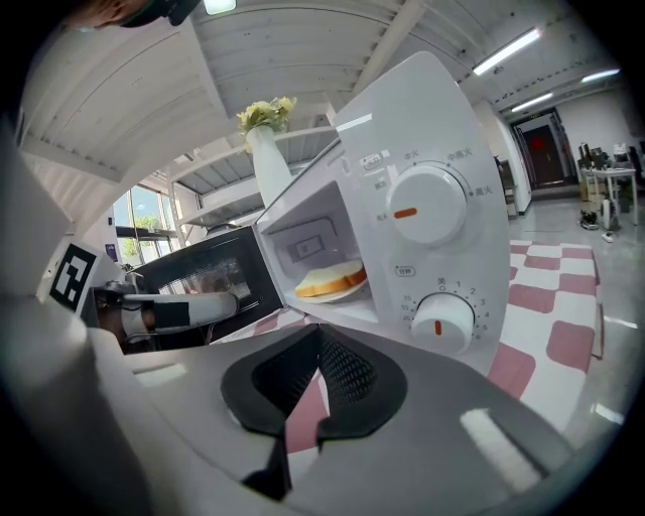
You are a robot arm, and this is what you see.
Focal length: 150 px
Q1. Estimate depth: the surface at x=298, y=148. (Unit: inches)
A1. Around 55.5 in.

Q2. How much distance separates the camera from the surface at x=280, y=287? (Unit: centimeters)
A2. Roughly 38.5 cm from the viewpoint.

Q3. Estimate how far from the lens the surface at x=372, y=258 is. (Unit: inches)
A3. Approximately 5.8 in.

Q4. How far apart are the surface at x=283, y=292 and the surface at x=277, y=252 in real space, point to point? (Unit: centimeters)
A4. Around 10.8 cm, point to point.

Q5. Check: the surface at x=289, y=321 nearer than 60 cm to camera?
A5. yes

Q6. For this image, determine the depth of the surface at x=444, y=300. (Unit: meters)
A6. I'd estimate 0.073 m.

